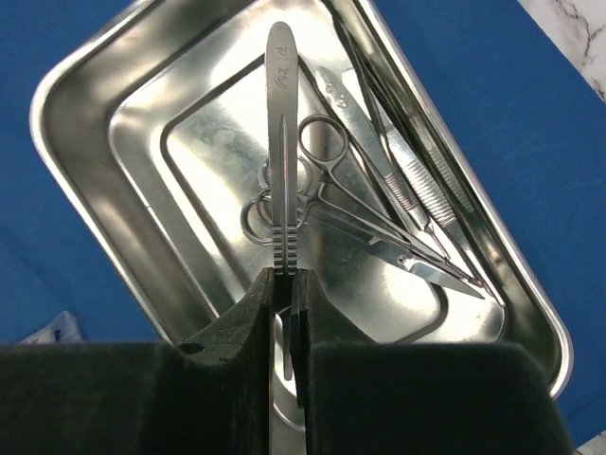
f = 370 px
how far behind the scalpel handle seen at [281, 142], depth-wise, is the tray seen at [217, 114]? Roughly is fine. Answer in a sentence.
The front-to-back separation from the scalpel handle seen at [281, 142] back to the tray seen at [217, 114] is 67 mm.
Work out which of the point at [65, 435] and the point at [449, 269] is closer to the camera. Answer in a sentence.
Between the point at [65, 435] and the point at [449, 269], the one more in the foreground is the point at [65, 435].
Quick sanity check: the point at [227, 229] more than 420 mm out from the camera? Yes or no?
No.
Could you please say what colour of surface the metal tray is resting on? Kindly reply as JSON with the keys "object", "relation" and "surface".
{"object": "metal tray", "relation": "on", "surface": "blue surface"}
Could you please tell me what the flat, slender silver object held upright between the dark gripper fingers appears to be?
A scalpel handle
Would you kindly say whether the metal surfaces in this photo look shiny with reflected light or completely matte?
Shiny, with reflected light
